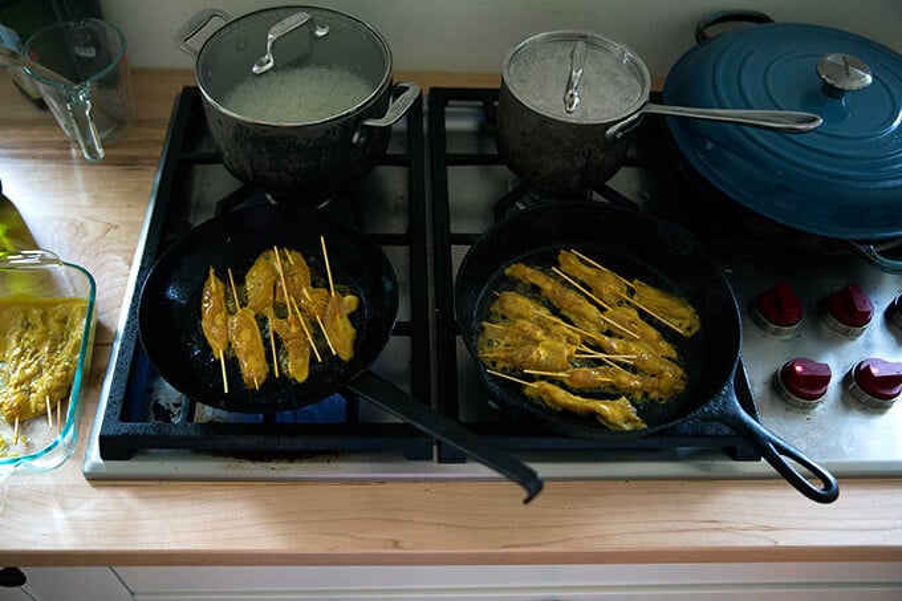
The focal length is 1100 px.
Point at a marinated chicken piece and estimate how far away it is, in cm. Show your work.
Location: (620, 382)
Endpoints: (541, 373), (683, 389)
Size in pixels = √((683 − 541)² + (389 − 373)²) = 143 px
True size ≈ 14.7 cm
Distance = focal length × true size ÷ size in pixels = 1100 × 14.7 ÷ 143 = 113.1 cm
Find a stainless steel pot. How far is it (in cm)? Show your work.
Location: (589, 110)
Endpoints: (499, 108), (820, 118)
Size in pixels = √((820 − 499)² + (118 − 108)²) = 321 px
True size ≈ 34.9 cm
Distance = focal length × true size ÷ size in pixels = 1100 × 34.9 ÷ 321 = 119.6 cm
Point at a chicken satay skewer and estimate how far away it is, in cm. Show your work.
Location: (239, 307)
Endpoints: (230, 267), (257, 389)
Size in pixels = √((257 − 230)² + (389 − 267)²) = 125 px
True size ≈ 12.6 cm
Distance = focal length × true size ÷ size in pixels = 1100 × 12.6 ÷ 125 = 110.9 cm
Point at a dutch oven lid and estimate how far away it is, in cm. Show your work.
Location: (299, 69)
Endpoints: (196, 72), (390, 63)
Size in pixels = √((390 − 196)² + (72 − 63)²) = 194 px
True size ≈ 21.6 cm
Distance = focal length × true size ÷ size in pixels = 1100 × 21.6 ÷ 194 = 122.5 cm
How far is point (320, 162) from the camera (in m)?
1.15
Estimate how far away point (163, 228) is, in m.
1.22
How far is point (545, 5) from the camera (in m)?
1.37
